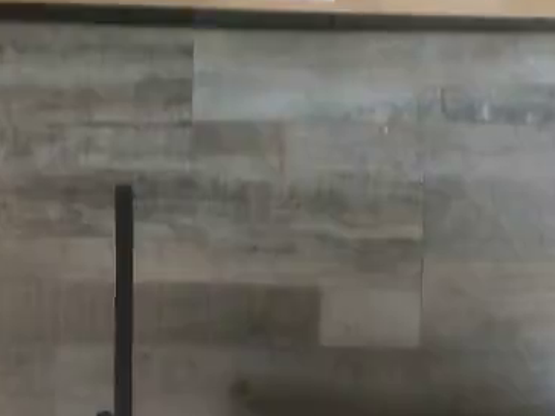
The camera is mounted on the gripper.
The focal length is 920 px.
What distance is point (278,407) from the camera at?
953 mm
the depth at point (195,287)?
977 mm
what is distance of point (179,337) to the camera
974 mm
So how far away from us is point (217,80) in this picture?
997 mm
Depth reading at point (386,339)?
946 mm
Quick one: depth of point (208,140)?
991 mm
